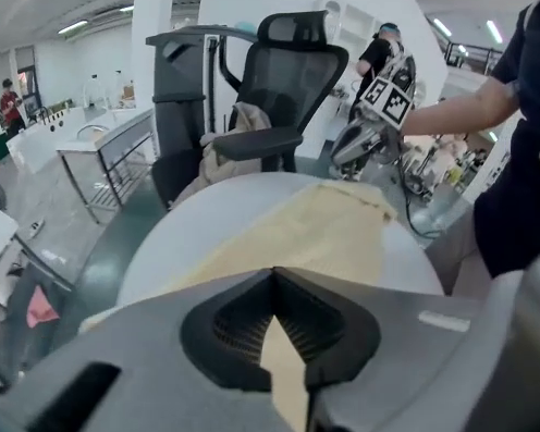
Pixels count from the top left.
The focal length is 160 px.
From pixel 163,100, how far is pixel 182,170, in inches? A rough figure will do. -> 12
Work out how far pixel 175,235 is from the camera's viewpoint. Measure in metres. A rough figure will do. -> 0.21
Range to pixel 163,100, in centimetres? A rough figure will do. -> 51
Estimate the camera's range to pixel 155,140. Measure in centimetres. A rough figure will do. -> 122
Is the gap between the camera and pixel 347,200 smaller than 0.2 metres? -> nope
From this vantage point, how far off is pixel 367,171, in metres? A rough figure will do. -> 2.09
